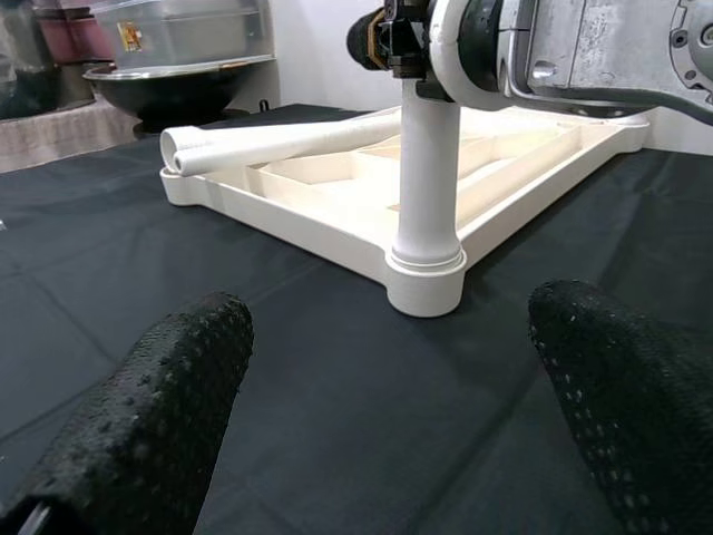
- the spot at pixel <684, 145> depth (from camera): 55 centimetres
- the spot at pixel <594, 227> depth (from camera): 39 centimetres
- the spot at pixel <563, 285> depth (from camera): 9 centimetres
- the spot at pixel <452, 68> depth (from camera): 20 centimetres
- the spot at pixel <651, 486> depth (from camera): 6 centimetres
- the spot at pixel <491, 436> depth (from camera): 21 centimetres
